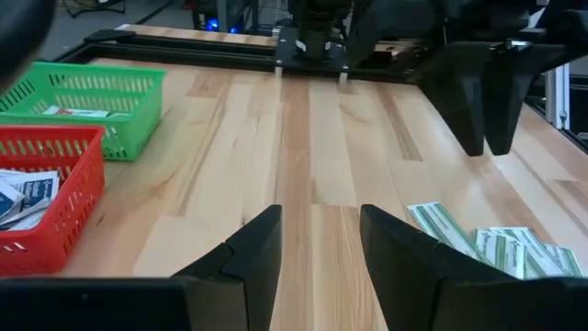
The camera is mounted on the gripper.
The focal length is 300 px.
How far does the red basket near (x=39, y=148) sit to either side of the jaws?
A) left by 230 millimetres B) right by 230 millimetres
A
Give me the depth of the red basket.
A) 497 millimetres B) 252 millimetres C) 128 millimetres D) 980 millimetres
B
